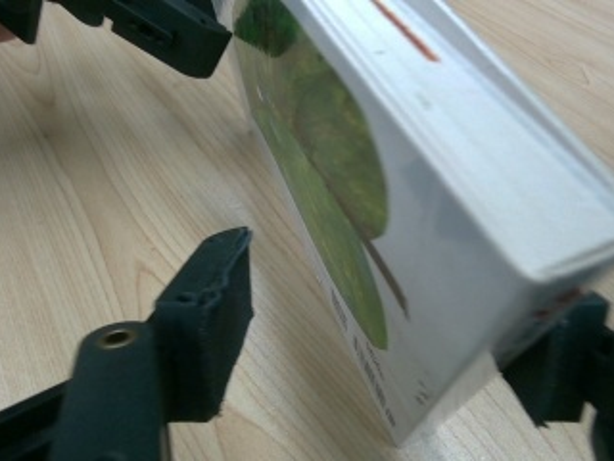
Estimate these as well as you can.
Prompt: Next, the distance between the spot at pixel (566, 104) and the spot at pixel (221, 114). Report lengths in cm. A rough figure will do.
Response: 21 cm

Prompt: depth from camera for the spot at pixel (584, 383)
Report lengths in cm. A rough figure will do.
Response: 7 cm

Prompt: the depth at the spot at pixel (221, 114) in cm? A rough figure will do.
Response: 25 cm

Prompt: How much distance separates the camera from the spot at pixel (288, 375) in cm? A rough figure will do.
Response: 16 cm

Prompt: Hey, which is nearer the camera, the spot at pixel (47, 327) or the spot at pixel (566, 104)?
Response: the spot at pixel (47, 327)

